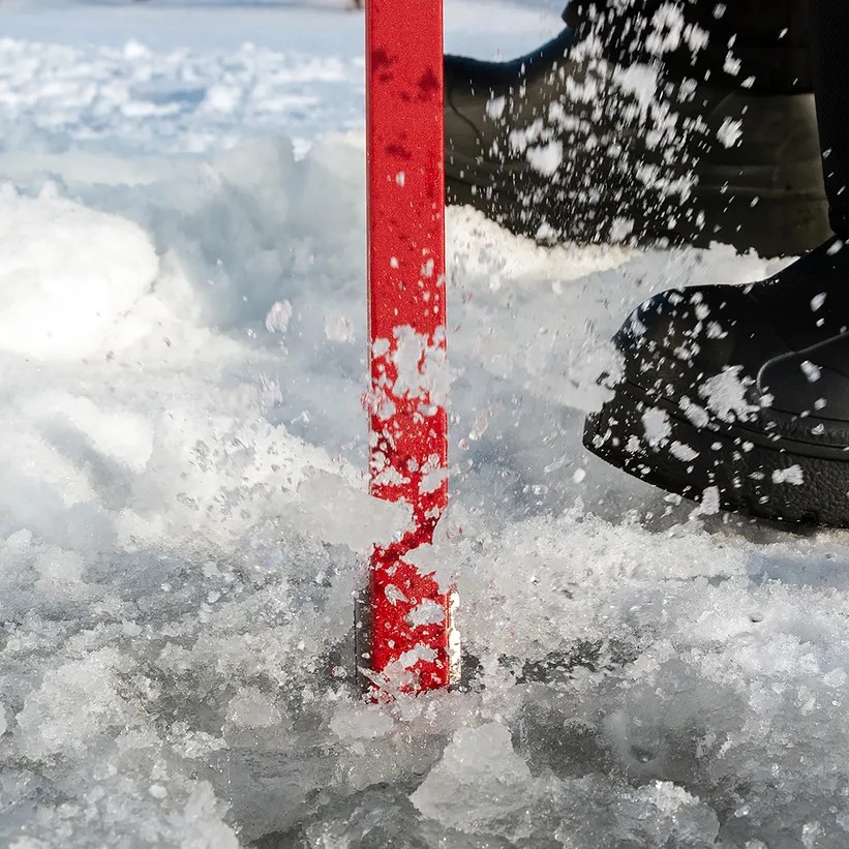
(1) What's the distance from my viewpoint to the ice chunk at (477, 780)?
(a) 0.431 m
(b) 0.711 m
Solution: b
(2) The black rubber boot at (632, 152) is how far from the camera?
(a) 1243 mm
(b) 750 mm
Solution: a
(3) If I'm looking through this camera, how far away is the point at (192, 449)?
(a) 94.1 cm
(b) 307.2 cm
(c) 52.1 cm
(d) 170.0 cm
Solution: a
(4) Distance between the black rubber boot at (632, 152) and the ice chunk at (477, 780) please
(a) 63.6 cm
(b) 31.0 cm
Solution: a
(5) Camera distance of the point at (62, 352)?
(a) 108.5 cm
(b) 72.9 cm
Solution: a
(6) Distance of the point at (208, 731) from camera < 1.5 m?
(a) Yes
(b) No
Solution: a
